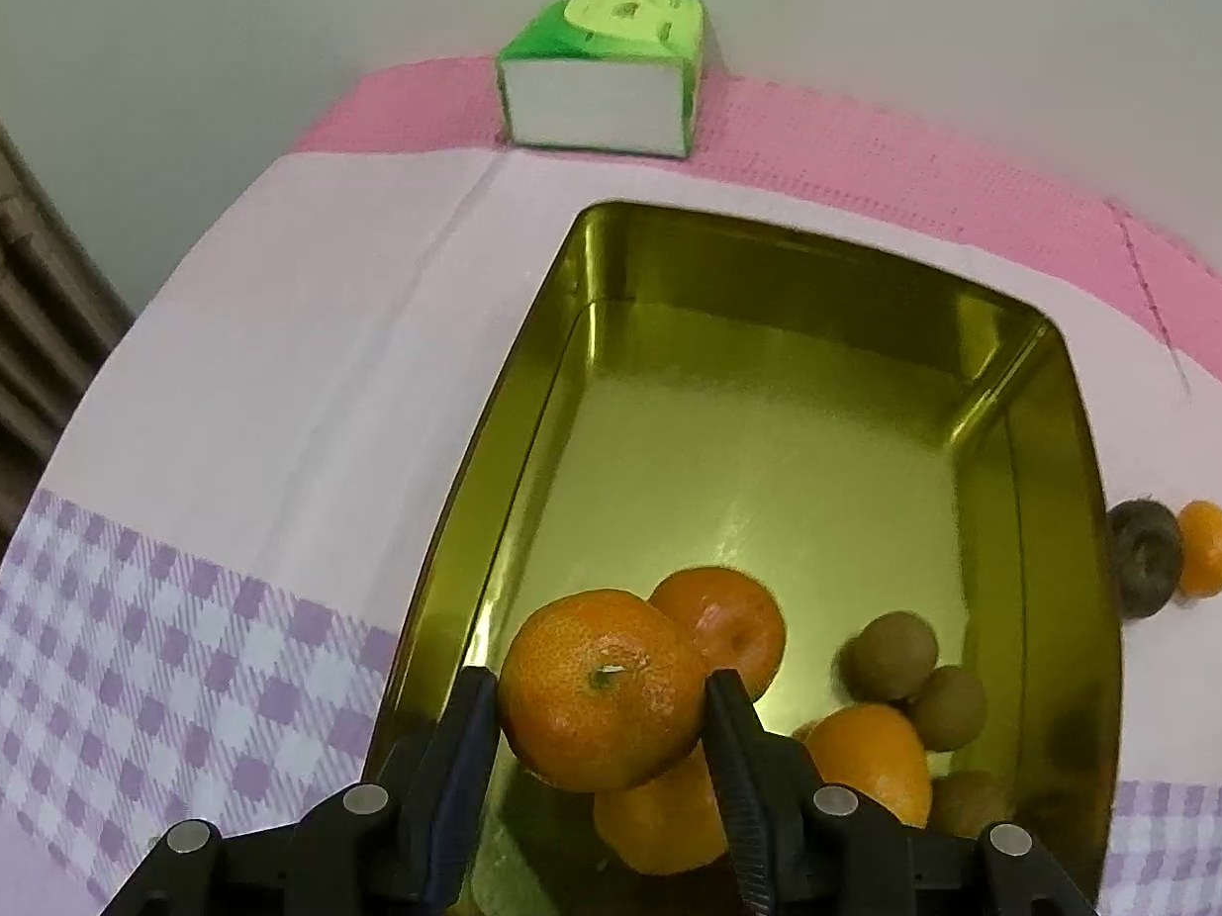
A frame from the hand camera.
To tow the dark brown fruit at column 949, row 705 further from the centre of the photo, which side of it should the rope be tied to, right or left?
Right.
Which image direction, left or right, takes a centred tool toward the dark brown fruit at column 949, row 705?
Right.
